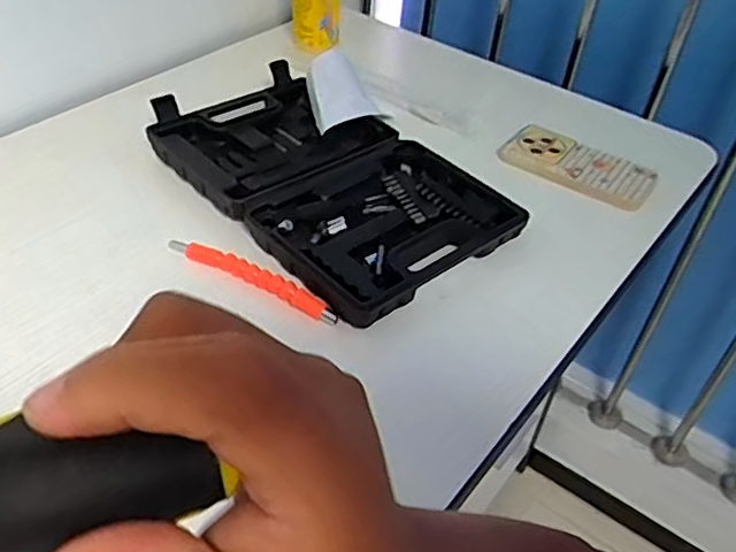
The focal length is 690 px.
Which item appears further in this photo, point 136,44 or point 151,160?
point 136,44

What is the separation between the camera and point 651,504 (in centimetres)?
130.2

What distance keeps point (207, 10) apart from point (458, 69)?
2.018 ft

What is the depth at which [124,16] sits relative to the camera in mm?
1420

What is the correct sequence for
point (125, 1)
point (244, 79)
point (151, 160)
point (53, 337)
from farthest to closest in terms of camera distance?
point (125, 1) → point (244, 79) → point (151, 160) → point (53, 337)

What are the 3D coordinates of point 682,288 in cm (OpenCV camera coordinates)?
(49.7, 1.9, 109.6)

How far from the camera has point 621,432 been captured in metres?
1.308

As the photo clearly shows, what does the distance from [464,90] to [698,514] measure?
2.843 feet

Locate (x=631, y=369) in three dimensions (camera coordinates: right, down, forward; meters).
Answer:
(0.487, 0.173, 1.279)

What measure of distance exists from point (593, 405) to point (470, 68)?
0.707 meters

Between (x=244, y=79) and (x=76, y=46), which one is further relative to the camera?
(x=76, y=46)

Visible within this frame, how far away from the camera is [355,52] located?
3.819 ft

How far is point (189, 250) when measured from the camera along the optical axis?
60.7 centimetres

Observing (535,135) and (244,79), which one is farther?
(244,79)

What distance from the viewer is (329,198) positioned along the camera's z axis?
654 millimetres

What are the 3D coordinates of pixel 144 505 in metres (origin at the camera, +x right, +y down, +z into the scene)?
(-0.043, 0.044, 0.134)

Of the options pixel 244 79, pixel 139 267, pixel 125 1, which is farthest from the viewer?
pixel 125 1

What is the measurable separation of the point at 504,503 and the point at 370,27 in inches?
37.55

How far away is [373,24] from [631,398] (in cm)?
82.9

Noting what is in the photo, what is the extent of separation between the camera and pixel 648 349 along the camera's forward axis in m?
1.232

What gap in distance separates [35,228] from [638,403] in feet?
3.631

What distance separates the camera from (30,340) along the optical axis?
53.6 centimetres

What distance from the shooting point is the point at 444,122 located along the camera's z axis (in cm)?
81.3
